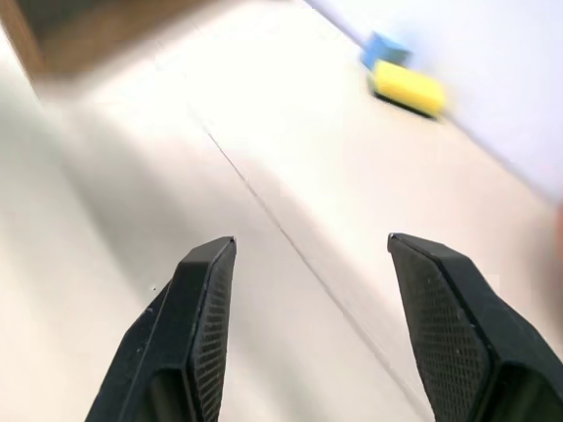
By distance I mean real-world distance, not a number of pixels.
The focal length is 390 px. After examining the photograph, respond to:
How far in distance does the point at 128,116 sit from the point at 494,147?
459 millimetres

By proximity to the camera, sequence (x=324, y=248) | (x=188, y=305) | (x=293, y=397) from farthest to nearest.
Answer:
1. (x=324, y=248)
2. (x=293, y=397)
3. (x=188, y=305)

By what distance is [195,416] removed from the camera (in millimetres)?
64

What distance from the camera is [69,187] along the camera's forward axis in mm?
248

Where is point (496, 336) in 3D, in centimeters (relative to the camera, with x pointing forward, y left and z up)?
(6.1, -3.4, -2.0)

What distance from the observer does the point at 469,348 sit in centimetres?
6.3

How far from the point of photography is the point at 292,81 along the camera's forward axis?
0.463 m

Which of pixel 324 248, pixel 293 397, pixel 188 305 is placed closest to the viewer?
pixel 188 305

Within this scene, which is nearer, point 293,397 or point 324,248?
point 293,397

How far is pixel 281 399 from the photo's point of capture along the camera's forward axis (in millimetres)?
208

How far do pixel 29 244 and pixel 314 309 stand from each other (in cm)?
17.6

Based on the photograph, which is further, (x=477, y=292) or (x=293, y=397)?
(x=293, y=397)

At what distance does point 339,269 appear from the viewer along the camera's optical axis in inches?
11.46

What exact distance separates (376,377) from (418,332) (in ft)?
0.580

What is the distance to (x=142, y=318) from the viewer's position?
0.220ft

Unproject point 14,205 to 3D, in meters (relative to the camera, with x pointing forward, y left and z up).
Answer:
(0.224, 0.159, 0.003)

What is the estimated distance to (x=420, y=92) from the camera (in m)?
0.514

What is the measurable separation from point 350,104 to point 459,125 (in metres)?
0.182

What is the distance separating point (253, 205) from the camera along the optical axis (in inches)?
11.96

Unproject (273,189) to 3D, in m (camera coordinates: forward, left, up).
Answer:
(0.325, 0.007, 0.018)

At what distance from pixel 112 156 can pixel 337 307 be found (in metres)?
0.195

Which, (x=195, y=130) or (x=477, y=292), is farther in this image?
(x=195, y=130)

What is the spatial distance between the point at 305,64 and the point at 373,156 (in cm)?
17.2
